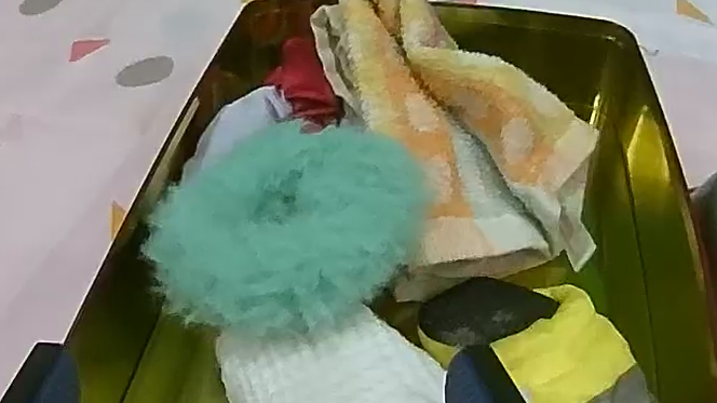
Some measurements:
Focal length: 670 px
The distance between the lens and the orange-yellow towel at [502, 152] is 22 centimetres.
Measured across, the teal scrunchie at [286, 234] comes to 8 centimetres.
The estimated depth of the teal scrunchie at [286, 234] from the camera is 18 centimetres.
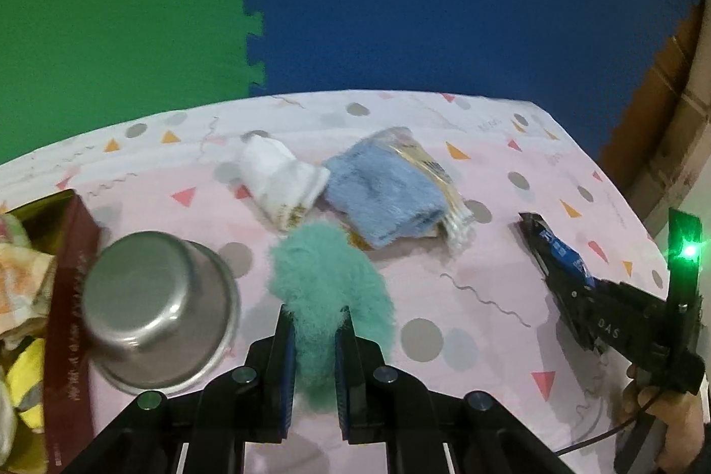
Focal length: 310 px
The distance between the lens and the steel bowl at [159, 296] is 17 centimetres.
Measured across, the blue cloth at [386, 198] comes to 6 centimetres.
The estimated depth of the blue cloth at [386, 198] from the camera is 21 centimetres.
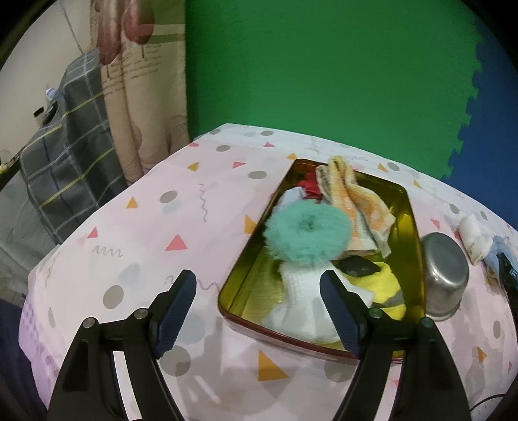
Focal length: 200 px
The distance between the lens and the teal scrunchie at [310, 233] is 17 centimetres.
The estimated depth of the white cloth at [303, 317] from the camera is 14 centimetres.
